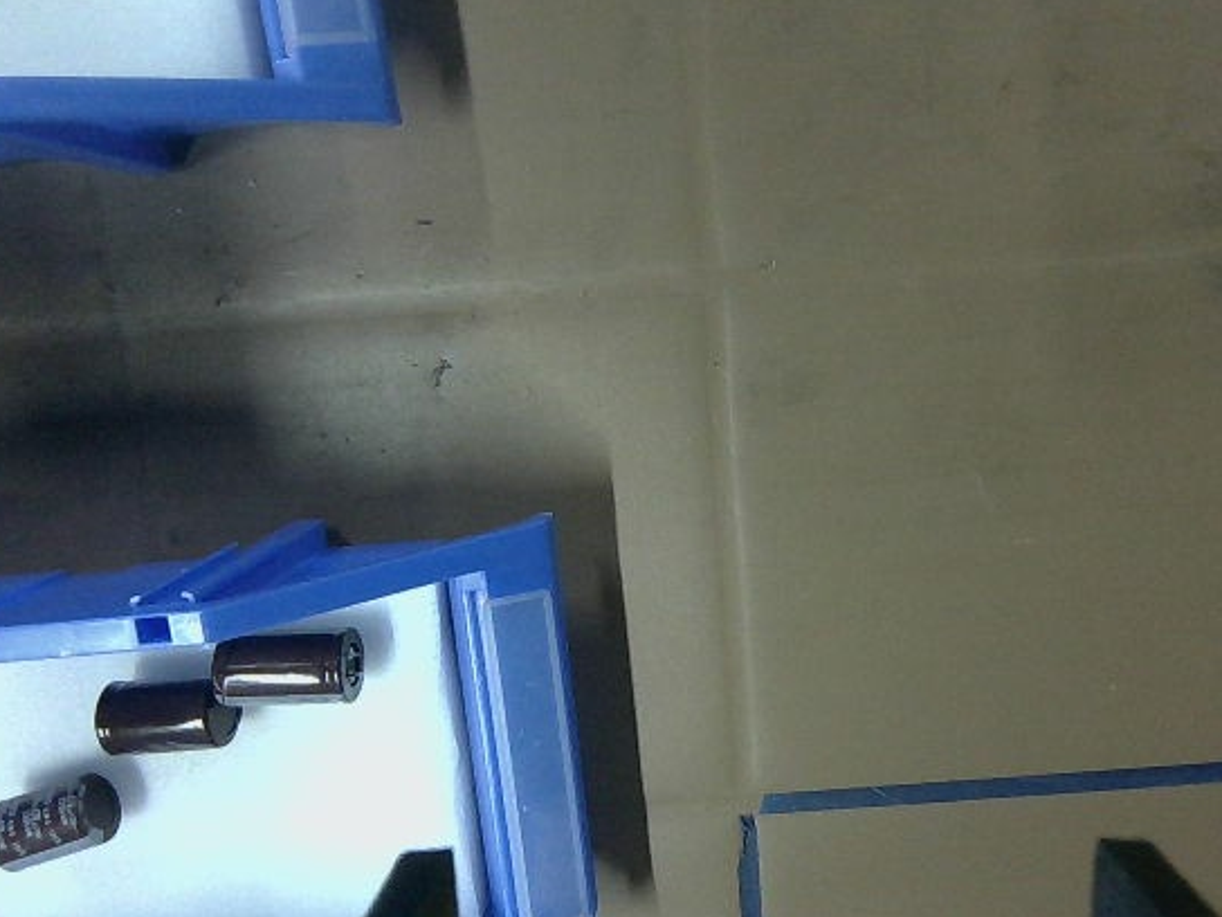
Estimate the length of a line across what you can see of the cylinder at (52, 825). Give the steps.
True span ≈ 2.8 cm
Opposite edges: (41, 791), (62, 855)
Span in pixels = √((62 - 41)² + (855 - 791)²) = 67 px
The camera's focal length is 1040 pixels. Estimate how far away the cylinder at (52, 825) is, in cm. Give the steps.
Depth = focal length · true span / span in pixels = 1040 · 2.8 / 67 = 43.5 cm
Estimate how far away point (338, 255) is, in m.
0.429
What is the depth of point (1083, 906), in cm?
48.8
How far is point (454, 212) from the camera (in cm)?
42.6
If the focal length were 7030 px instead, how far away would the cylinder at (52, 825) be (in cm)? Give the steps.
Depth = focal length · true span / span in pixels = 7030 · 2.8 / 67 = 293.8 cm
